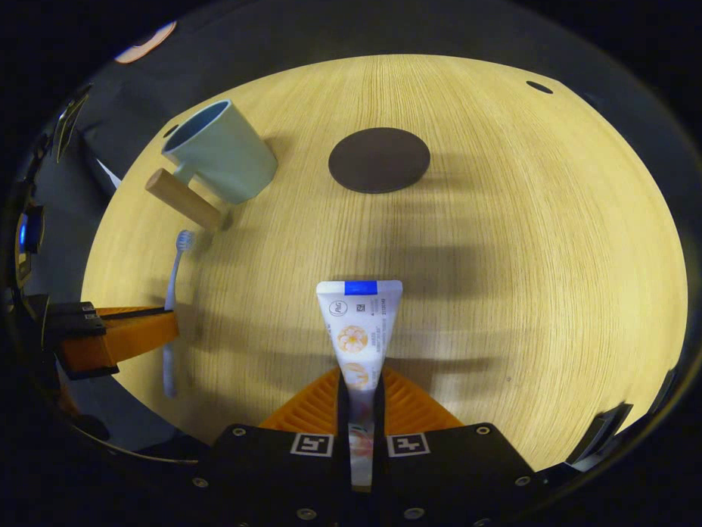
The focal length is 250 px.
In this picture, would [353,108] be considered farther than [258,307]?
Yes

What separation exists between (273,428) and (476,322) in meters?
0.125

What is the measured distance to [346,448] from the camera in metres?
0.068

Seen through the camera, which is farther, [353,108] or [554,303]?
[353,108]

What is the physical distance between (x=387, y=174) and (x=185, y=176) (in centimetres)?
15.2

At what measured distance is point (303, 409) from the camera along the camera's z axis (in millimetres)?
93

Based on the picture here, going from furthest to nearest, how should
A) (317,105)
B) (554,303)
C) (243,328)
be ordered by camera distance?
(317,105), (243,328), (554,303)

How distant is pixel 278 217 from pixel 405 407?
17.0 centimetres

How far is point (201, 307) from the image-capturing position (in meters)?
0.172

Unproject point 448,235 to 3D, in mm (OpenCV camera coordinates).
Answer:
(64, -21, 149)

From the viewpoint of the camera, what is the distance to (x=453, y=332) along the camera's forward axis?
0.418 feet

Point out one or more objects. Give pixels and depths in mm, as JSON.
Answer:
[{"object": "coaster", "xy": [379, 159], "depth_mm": 183}, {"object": "toothpaste", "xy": [358, 322], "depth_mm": 119}]

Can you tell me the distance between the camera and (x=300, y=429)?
0.076m

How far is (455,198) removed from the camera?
0.514ft

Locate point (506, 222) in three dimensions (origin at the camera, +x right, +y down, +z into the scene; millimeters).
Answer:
(108, -33, 142)

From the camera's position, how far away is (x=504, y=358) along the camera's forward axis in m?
0.113

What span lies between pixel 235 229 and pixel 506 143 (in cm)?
26.4

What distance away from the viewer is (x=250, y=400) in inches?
5.40
